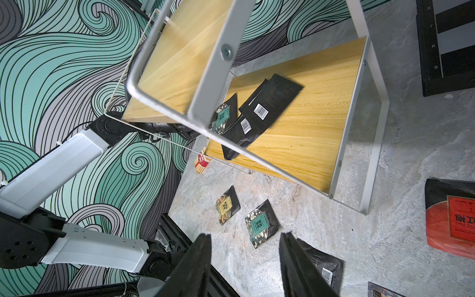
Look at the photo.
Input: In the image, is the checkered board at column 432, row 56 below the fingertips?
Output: no
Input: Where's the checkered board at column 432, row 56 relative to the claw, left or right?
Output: right
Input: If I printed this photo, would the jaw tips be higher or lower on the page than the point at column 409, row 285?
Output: higher
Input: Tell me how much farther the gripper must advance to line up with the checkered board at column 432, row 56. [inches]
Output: 8.9
